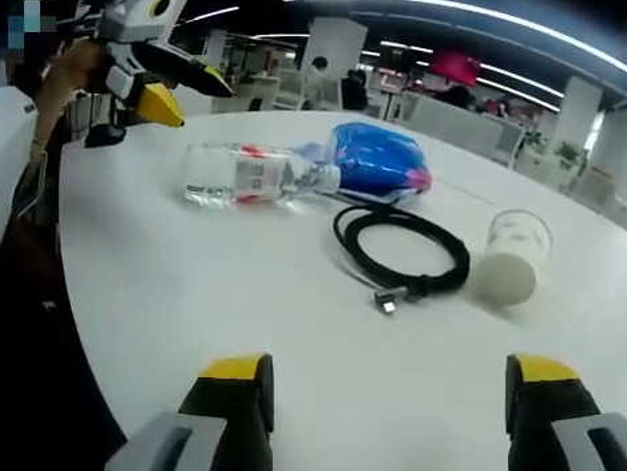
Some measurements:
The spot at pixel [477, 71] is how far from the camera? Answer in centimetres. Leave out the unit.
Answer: 350.7
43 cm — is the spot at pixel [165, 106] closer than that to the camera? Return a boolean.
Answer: true
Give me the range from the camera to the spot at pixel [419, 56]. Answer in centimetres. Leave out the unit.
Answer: 376.8
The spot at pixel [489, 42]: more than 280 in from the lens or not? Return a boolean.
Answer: false
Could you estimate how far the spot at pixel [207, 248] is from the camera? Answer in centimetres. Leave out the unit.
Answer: 23.8
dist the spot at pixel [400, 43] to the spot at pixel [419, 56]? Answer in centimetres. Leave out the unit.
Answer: 40.9
